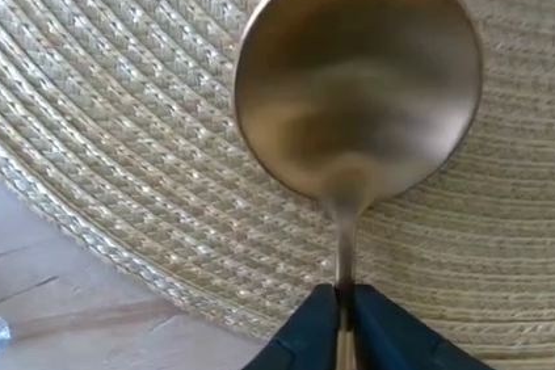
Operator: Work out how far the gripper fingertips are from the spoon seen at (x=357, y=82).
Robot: 2.1 in
